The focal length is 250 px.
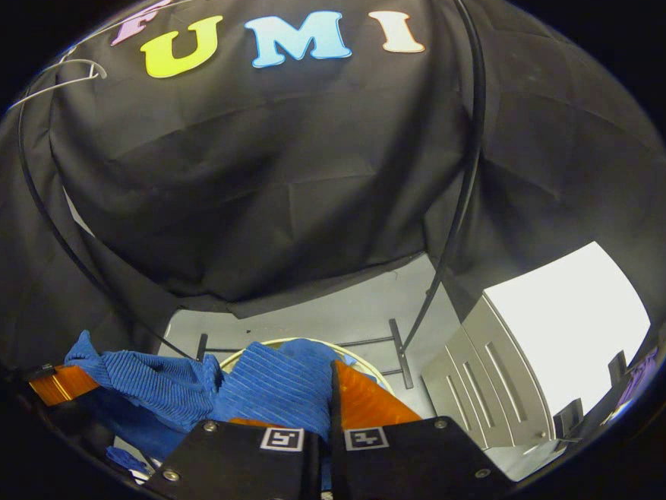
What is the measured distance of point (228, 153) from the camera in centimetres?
63.8

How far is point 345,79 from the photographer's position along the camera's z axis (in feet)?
1.937

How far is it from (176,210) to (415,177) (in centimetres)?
87.8

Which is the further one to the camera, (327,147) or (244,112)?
(327,147)

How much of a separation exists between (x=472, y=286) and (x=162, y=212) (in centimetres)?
127.2

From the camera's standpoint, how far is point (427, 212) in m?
1.021

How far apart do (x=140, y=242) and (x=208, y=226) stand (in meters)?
0.306

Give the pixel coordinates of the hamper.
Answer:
(361, 365)

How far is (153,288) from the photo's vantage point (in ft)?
2.833

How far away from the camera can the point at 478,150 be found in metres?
0.254

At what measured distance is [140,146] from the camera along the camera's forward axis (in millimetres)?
510

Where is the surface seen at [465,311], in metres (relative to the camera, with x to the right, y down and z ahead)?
(0.571, 0.297, 0.905)

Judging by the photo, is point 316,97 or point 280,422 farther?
point 316,97

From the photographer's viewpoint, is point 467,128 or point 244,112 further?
point 467,128

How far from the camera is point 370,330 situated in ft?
3.047

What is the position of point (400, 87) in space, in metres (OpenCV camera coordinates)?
(0.232, -0.621, 0.621)

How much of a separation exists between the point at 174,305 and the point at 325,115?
1153 millimetres

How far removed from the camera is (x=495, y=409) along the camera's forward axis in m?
0.281
